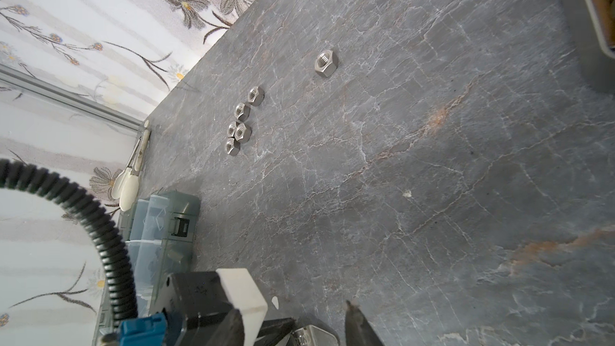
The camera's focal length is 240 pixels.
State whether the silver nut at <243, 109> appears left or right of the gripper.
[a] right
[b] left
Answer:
b
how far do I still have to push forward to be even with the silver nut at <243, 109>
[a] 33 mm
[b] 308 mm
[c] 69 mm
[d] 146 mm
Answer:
b
